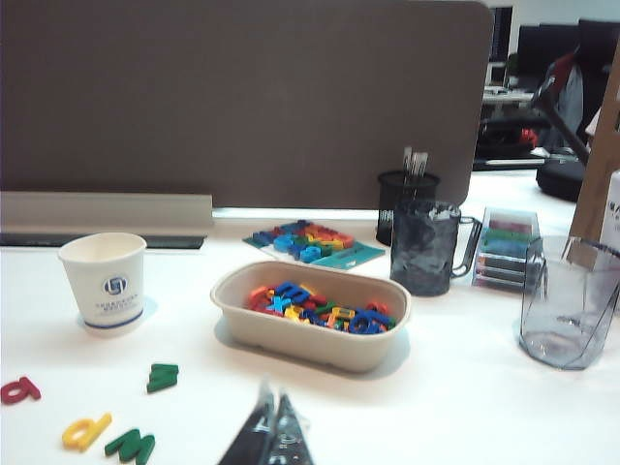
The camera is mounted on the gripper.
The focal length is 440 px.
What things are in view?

Cups, plastic letters, a tub, pens in a holder

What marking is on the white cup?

A blue logo with text

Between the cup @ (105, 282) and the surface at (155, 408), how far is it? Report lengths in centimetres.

12.7

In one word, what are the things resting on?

Table

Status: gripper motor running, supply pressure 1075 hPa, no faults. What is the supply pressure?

The supply pressure is 1075 hPa.

